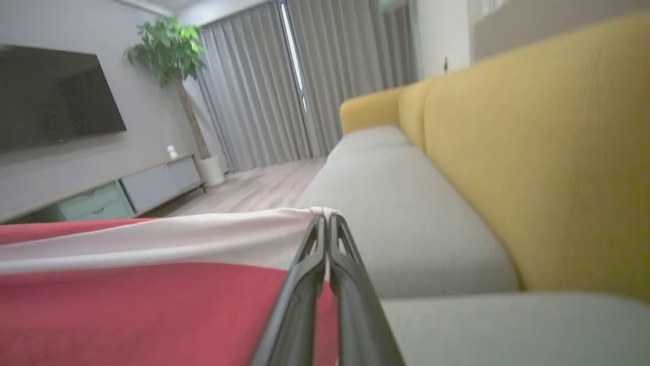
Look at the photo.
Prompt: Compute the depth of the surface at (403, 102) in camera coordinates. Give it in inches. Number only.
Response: 79.7

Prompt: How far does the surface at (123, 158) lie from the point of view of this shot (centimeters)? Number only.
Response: 244.3

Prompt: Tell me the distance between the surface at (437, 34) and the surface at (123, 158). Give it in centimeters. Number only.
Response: 307.3

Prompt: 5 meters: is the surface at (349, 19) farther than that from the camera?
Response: No

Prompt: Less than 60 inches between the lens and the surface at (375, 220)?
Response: Yes

